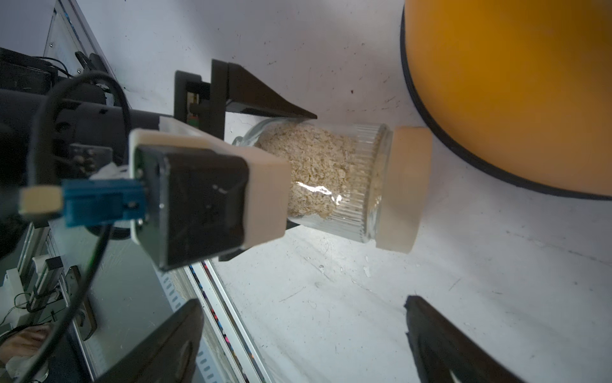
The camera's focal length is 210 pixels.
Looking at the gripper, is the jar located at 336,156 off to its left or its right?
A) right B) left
A
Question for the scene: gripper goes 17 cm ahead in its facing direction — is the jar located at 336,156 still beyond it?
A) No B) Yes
A
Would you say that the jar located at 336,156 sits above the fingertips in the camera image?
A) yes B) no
A
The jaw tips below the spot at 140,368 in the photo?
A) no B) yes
A
